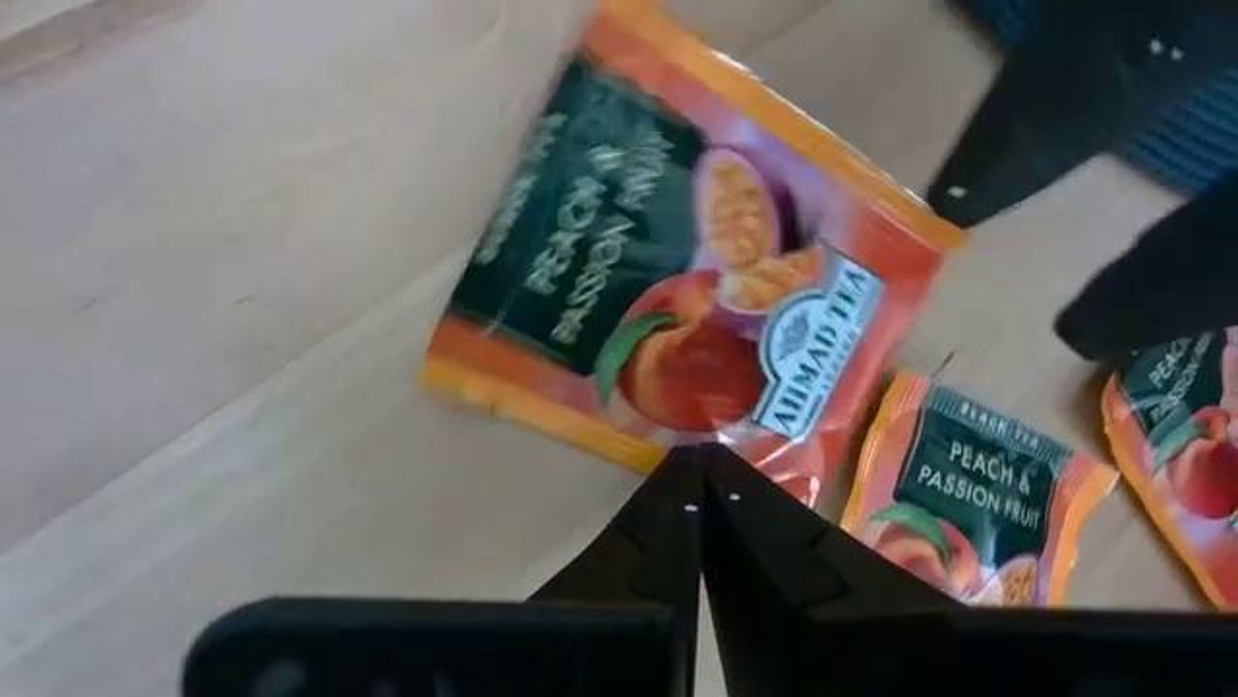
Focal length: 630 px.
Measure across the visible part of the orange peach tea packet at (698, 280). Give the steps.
Physical span ≈ 7.1 cm
Opposite edges: (513, 179), (876, 377)
Apparent span = √((876 − 513)² + (377 − 179)²) = 413 px
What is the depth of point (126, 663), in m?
0.078
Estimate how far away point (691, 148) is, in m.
0.096
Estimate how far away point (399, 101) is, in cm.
9.0
